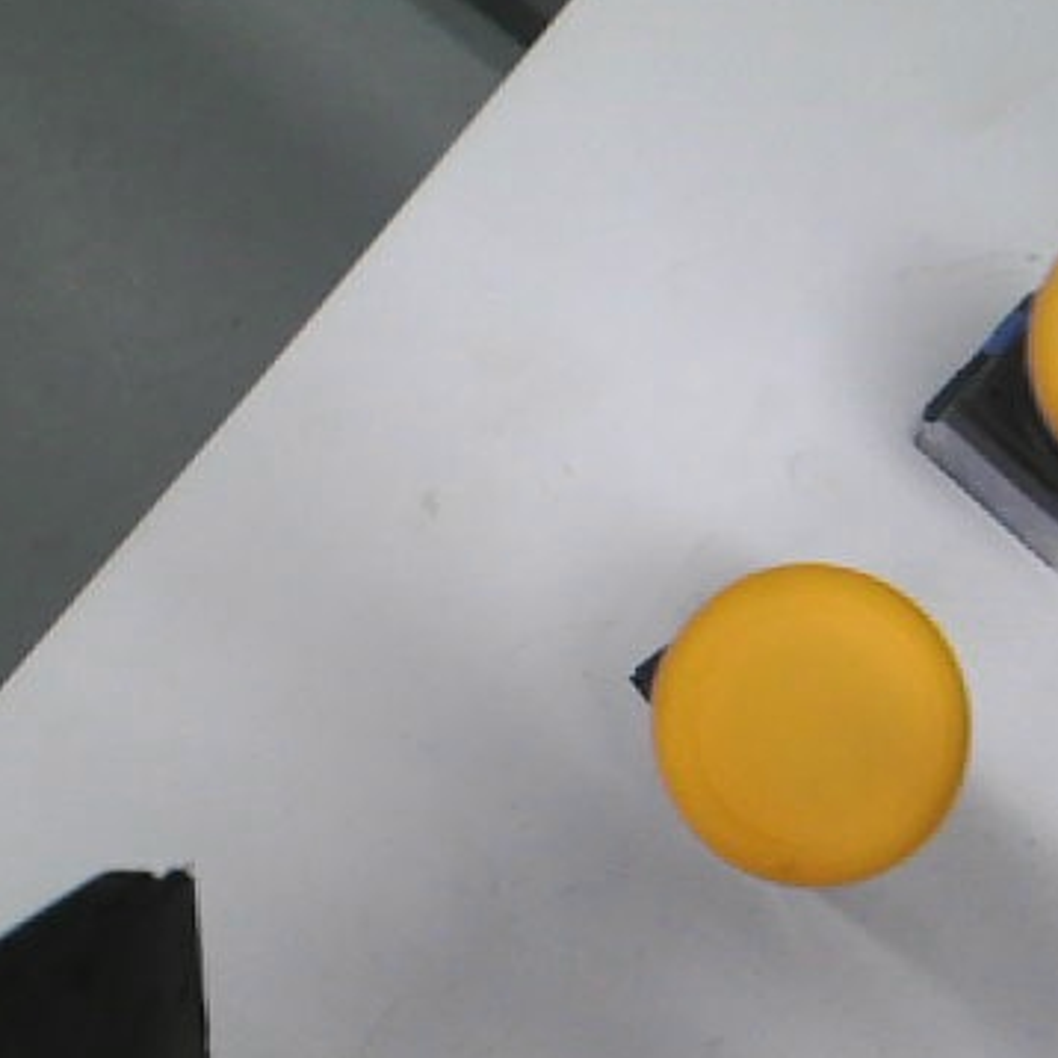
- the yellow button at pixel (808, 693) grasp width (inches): 1.5
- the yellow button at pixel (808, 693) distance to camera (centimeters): 17.0
